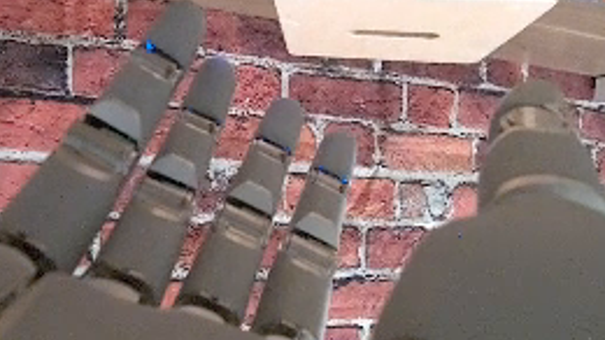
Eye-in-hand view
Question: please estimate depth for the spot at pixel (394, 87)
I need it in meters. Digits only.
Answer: 0.807

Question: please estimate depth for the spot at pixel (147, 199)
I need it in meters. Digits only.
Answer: 0.119

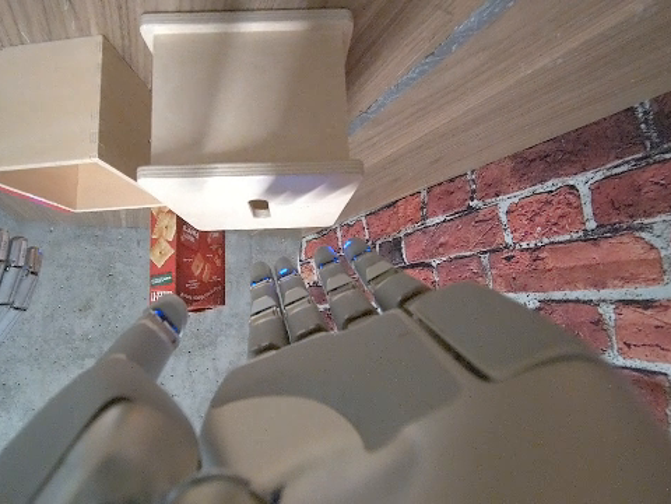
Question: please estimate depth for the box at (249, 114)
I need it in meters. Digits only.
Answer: 0.220

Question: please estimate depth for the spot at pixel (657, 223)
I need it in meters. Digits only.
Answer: 0.376

